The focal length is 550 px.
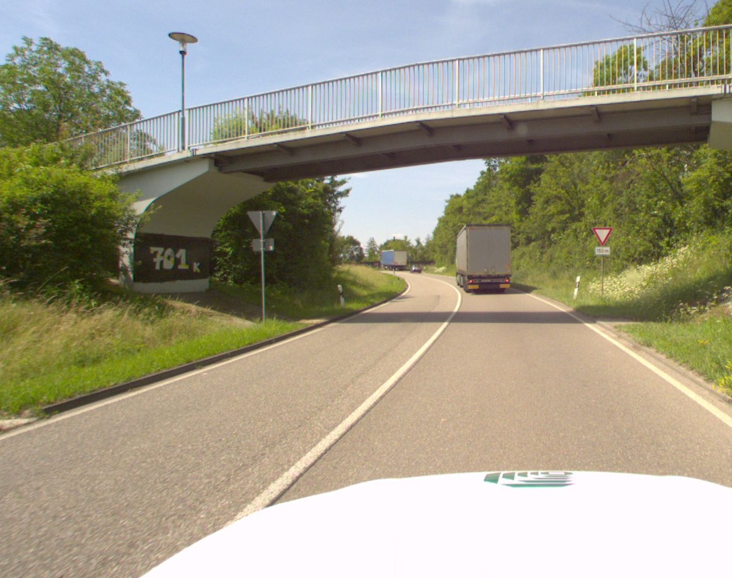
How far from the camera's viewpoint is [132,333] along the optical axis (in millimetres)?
13285

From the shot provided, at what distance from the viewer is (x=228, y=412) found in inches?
268

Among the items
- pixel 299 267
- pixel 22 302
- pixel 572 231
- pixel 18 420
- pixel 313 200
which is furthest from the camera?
pixel 572 231

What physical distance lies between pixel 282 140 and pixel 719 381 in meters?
13.7

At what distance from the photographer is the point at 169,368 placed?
996cm

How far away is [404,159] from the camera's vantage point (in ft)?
56.7

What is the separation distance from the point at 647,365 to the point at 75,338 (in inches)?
410

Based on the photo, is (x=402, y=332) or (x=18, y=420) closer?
(x=18, y=420)

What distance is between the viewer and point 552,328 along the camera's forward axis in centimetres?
1268

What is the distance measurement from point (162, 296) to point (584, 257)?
2230 cm

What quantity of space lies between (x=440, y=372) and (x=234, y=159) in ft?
40.8

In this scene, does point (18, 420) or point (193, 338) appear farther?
point (193, 338)

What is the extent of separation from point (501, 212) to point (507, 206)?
4.14ft

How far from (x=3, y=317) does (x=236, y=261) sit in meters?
12.8

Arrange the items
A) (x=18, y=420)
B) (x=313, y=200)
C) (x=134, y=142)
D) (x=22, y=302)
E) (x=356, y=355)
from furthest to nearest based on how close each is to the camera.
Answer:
(x=313, y=200) → (x=134, y=142) → (x=22, y=302) → (x=356, y=355) → (x=18, y=420)

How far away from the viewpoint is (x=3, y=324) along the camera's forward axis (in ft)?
38.5

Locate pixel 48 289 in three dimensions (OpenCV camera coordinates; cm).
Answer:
(-615, -3, 1353)

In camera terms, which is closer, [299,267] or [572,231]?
[299,267]

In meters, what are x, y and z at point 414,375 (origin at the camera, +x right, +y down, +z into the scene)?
(0.76, 1.24, 8.08)

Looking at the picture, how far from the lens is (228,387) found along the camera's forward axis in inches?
334

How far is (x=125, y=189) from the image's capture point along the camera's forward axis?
786 inches

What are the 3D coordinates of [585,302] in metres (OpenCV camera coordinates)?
(7.49, 0.52, 17.51)

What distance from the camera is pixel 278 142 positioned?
16444 millimetres
